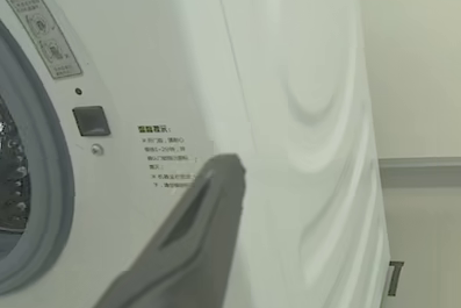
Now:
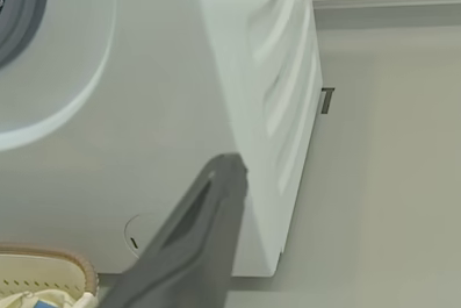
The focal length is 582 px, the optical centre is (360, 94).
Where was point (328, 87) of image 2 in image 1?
[395, 261]
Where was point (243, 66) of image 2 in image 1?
[291, 298]
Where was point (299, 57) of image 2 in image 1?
[361, 247]
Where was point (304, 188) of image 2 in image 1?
out of view
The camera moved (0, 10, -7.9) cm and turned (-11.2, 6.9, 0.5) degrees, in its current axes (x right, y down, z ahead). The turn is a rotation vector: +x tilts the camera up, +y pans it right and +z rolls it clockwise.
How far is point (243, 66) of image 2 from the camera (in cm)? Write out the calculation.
Match in image 1: (291, 298)
Lens distortion: small
With the camera's turn undone = (291, 298) rotated by (11.2, -6.9, -0.5) degrees = (225, 181)
Disparity in y = 181 − 66 = 115 px
Pixels from centre = 181 − 94 = 87 px
Depth = (focal length × move down − pixels from centre × move ahead) ÷ disparity = (582 × 10 − 87 × (-7.9)) ÷ 115 = (5820 − (-687.3)) ÷ 115 = 6507.3 ÷ 115 = 56.6 cm
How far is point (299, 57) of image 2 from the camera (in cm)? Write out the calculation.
Match in image 1: (361, 247)
Lens distortion: small
With the camera's turn undone = (361, 247) rotated by (11.2, -6.9, -0.5) degrees = (292, 131)
Disparity in y = 131 − 57 = 74 px
Pixels from centre = 131 − 94 = 37 px
Depth = (focal length × move down − pixels from centre × move ahead) ÷ disparity = (582 × 10 − 37 × (-7.9)) ÷ 74 = (5820 − (-292.3)) ÷ 74 = 6112.3 ÷ 74 = 82.6 cm
